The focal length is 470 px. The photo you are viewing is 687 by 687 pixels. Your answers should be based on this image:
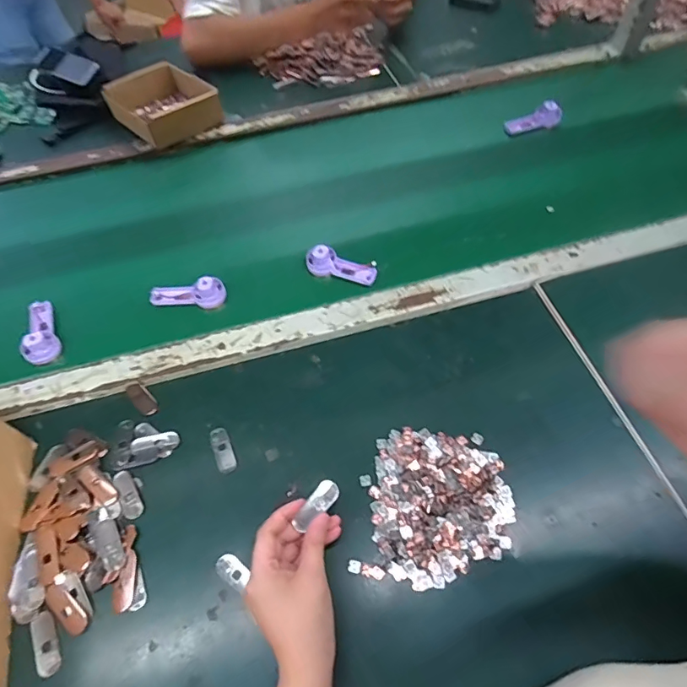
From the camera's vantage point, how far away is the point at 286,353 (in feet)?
1.812

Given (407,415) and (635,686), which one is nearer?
(635,686)

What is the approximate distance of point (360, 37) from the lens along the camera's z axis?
3.049 ft

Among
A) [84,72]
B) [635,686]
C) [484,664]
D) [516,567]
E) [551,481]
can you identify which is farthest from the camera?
[84,72]

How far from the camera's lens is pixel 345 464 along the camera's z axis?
476 millimetres

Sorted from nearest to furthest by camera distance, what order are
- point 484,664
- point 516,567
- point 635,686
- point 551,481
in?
point 635,686
point 484,664
point 516,567
point 551,481

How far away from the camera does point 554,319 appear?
557mm

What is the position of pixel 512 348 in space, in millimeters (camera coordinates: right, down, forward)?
(195, 6, 540)

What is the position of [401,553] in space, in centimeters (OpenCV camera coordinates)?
(5.2, 18.9, 42.3)

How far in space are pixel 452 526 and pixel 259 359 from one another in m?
0.273

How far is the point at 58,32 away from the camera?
1.410 m

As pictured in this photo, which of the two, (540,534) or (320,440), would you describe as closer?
(540,534)

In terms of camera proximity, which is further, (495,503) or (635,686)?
(495,503)

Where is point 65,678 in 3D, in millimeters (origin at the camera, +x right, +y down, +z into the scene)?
(-229, 277, 387)

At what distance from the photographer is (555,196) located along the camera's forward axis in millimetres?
853

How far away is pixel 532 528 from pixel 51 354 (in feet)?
1.836

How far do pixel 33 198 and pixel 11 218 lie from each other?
50 millimetres

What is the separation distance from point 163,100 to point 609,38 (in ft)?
2.732

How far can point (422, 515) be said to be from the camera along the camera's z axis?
43.7cm

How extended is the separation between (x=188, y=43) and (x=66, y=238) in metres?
0.424

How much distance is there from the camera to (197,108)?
0.761 meters

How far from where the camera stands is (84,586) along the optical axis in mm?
420
